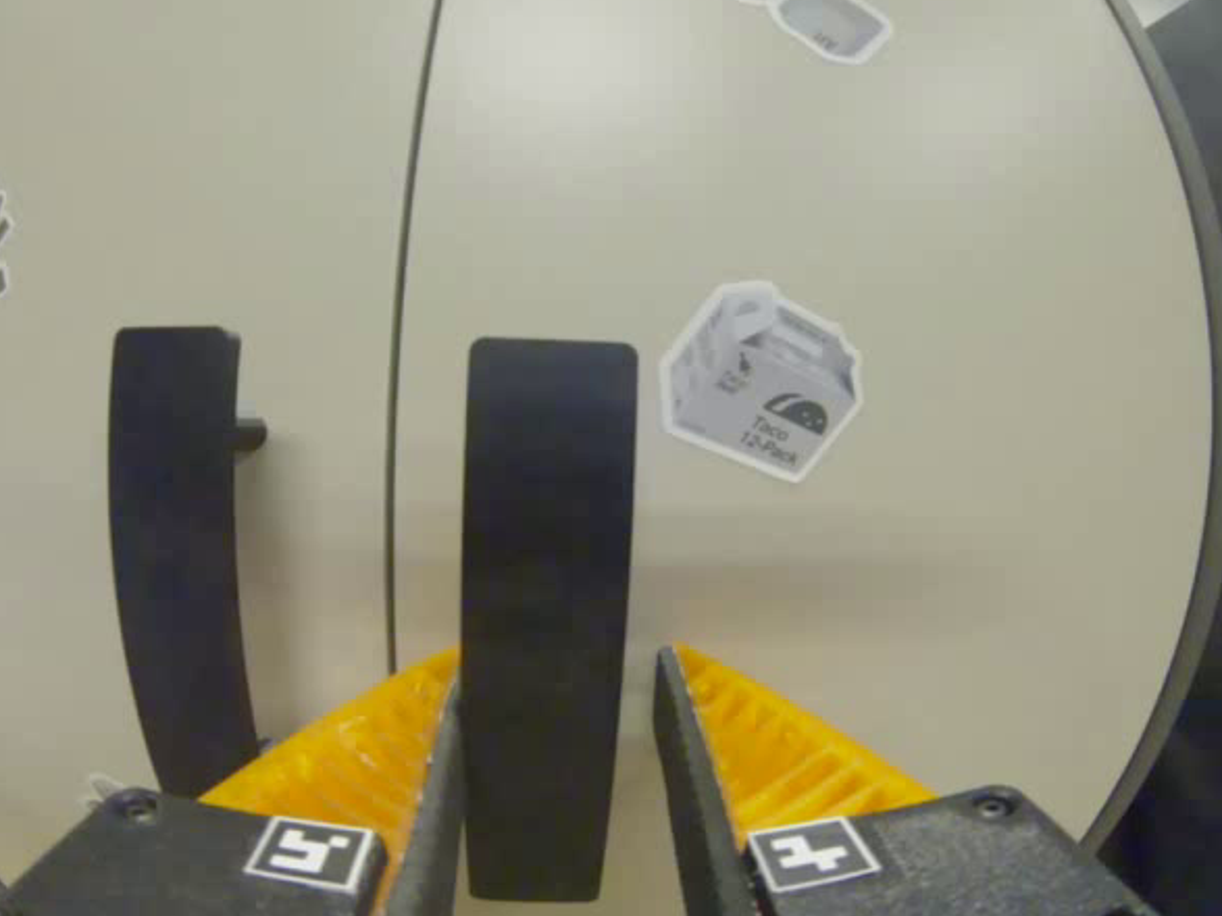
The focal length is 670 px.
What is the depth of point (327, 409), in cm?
15.0
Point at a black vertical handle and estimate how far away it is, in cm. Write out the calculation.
Pixel: (550, 390)
Edge pixels: (464, 617), (626, 624)
Size in pixels = √((626 - 464)² + (624 - 617)²) = 162 px
Real size ≈ 2.9 cm
Depth = focal length · real size / size in pixels = 670 · 2.9 / 162 = 12.0 cm
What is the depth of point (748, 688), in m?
0.12
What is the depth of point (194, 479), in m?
0.11
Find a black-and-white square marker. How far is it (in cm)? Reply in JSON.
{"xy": [810, 854], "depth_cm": 5.9}
